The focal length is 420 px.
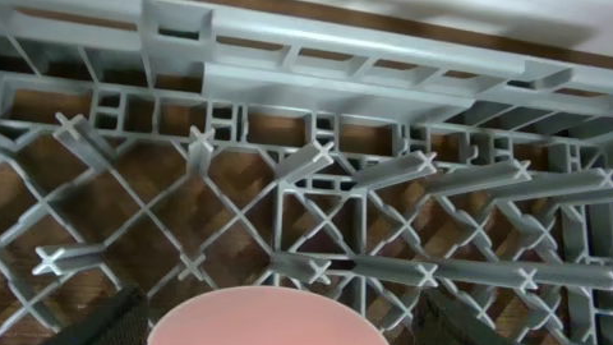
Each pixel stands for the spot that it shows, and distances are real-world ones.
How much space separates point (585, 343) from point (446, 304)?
0.980 feet

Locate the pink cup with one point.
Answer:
(271, 336)

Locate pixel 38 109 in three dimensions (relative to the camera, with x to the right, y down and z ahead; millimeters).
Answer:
(-157, -37, 230)

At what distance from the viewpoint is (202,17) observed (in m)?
0.181

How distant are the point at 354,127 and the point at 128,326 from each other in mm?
220

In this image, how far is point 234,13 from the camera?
0.583 feet

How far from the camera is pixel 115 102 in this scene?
24.1 cm

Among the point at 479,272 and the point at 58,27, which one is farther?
the point at 479,272

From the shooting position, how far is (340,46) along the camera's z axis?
0.635ft

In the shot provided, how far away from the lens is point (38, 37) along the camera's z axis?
0.190 meters

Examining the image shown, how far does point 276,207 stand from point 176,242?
6.3cm

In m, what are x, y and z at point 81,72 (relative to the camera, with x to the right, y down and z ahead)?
(-0.135, -0.060, 0.236)

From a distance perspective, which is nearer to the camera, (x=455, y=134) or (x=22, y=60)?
(x=22, y=60)

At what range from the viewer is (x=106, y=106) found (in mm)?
236

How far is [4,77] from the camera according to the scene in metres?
0.217

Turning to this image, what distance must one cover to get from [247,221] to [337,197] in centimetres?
6.1

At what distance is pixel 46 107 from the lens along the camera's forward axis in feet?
0.759

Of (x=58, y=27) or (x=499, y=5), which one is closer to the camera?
(x=58, y=27)
